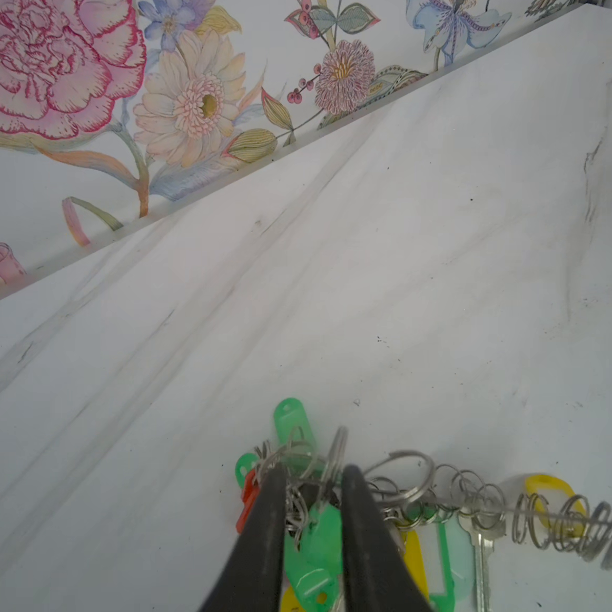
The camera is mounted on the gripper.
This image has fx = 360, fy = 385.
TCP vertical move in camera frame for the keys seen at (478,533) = Down.
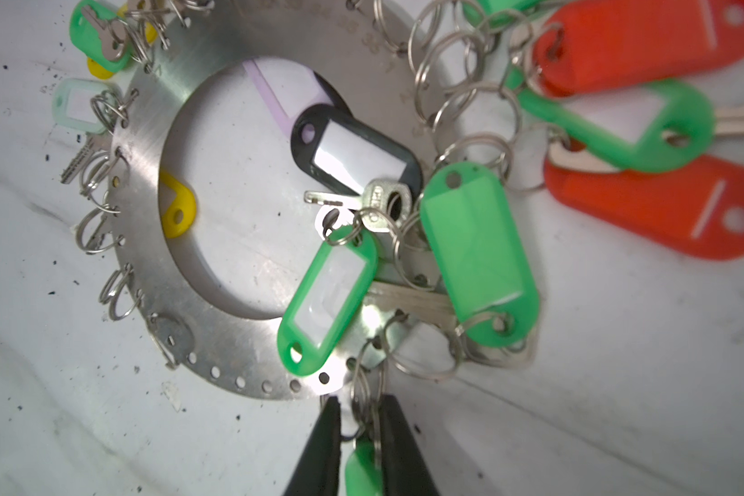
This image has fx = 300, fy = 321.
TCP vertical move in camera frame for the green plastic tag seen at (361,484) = Down.
